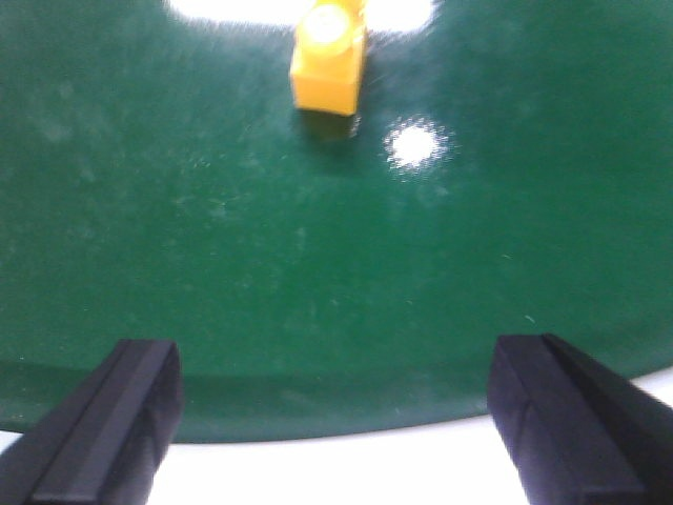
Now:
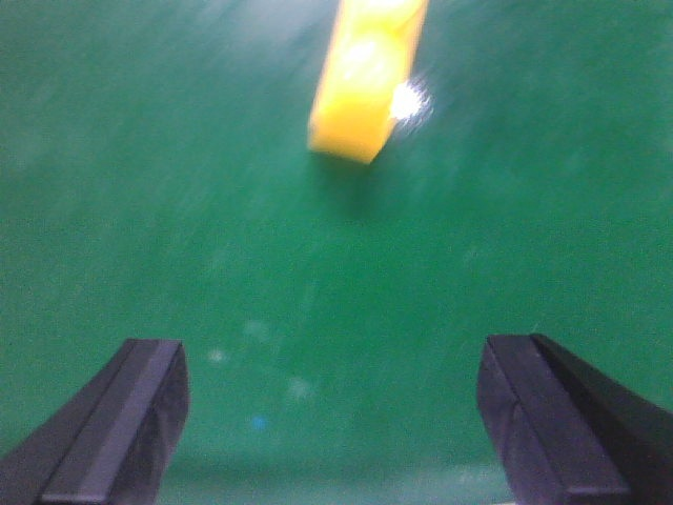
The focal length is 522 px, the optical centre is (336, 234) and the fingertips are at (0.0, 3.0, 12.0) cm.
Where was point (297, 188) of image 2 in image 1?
[285, 143]
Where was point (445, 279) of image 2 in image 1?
[421, 217]
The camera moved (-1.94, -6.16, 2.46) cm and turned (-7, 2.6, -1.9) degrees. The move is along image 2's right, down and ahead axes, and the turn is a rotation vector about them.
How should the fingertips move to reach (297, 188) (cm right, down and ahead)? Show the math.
Same point in image 1: (285, 143)
Lens distortion: small
Without the rotation = (285, 143) rotated by (7, -2.6, 1.9) degrees = (263, 73)
Parallax in y = 73 − 188 = -115 px
Pixels from centre = 73 − 234 = -161 px
Depth = (focal length × move down − pixels from centre × move ahead) / parallax = (522 × (-6.16) − (-161) × 2.46) / (-115) = (-3215.52 − (-396.06)) / (-115) = -2819.46 / (-115) = 24.5 cm
Right of the camera = (x − centre x) × depth / focal length = (297 − 336) × 24.5 / 522 = -1.8 cm
Down from the camera = (y − centre y) × depth / focal length = (188 − 234) × 24.5 / 522 = -2.2 cm
Offset = (right, down, depth) − fingertips = (-1.8, -2.2, 24.5) − (0.0, 3.0, 12.0) = (-1.8, -5.2, 12.5) cm
Between the fingers? no
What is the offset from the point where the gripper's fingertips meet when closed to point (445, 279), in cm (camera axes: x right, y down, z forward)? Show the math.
Same point in image 1: (421, 217)
Lens distortion: small
Without the rotation = (421, 217) rotated by (7, -2.6, 1.9) degrees = (399, 155)
Parallax in y = 155 − 279 = -124 px
Pixels from centre = 155 − 234 = -79 px
Depth = (focal length × move down − pixels from centre × move ahead) / parallax = (522 × (-6.16) − (-79) × 2.46) / (-124) = (-3215.52 − (-194.34)) / (-124) = -3021.18 / (-124) = 24.4 cm
Right of the camera = (x − centre x) × depth / focal length = (445 − 336) × 24.4 / 522 = 5.1 cm
Down from the camera = (y − centre y) × depth / focal length = (279 − 234) × 24.4 / 522 = 2.1 cm
Offset = (right, down, depth) − fingertips = (5.1, 2.1, 24.4) − (0.0, 3.0, 12.0) = (5.1, -0.9, 12.4) cm
Between the fingers? no
